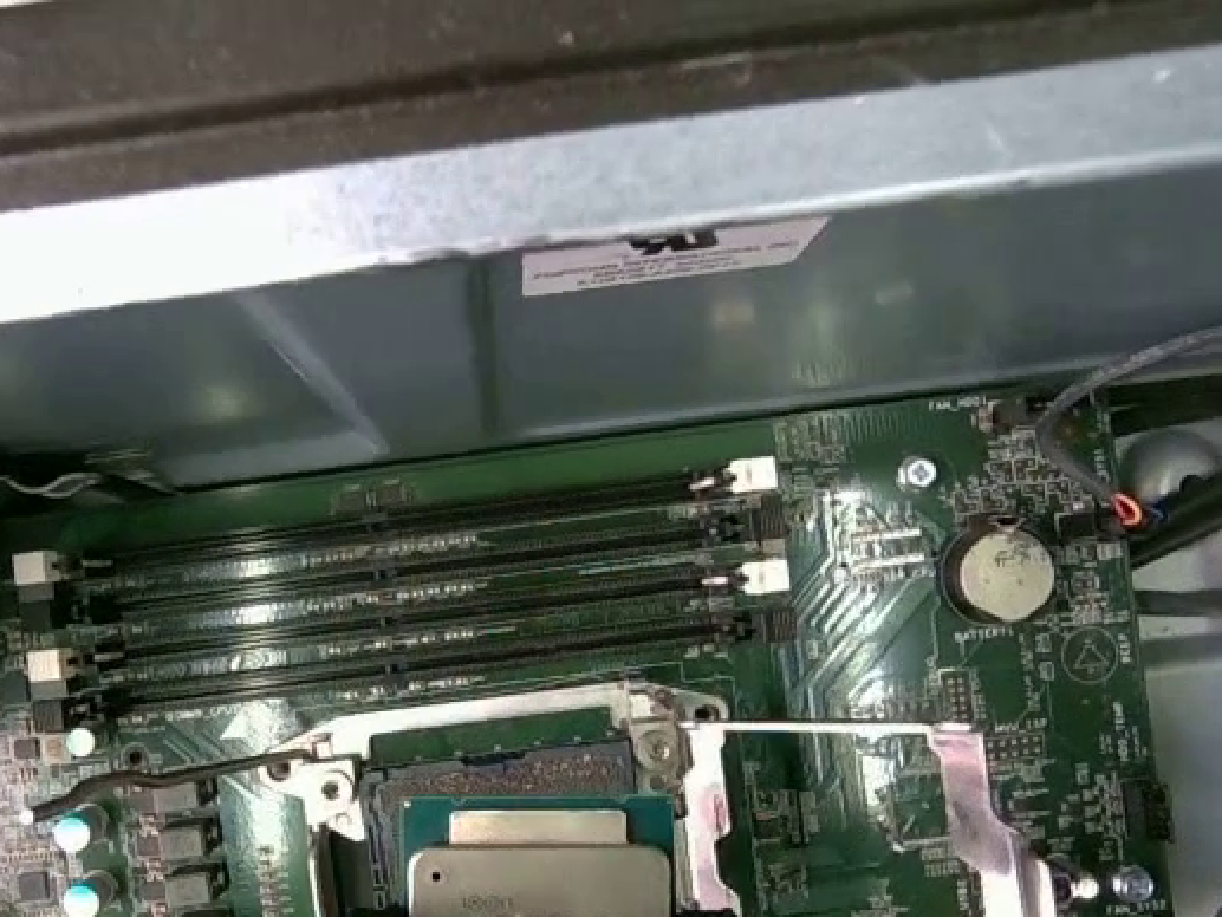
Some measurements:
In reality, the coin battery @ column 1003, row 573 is 2.3 cm wide.
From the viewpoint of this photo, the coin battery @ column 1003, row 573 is 19.7 cm away.
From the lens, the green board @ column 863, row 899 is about 20.3 cm away.
